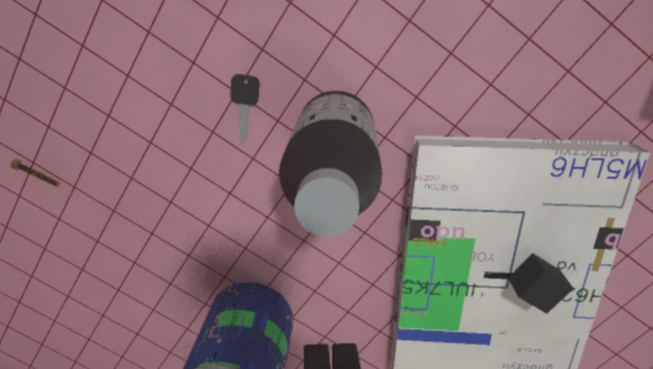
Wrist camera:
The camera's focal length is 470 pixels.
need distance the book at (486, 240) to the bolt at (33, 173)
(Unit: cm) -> 35.2 cm
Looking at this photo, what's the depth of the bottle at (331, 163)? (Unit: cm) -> 23.3 cm
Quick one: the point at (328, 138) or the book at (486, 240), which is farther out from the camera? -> the book at (486, 240)
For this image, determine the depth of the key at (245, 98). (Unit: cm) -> 34.2 cm
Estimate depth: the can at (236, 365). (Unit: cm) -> 30.5 cm
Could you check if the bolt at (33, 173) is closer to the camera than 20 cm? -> no
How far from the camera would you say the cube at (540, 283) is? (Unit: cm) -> 33.0 cm
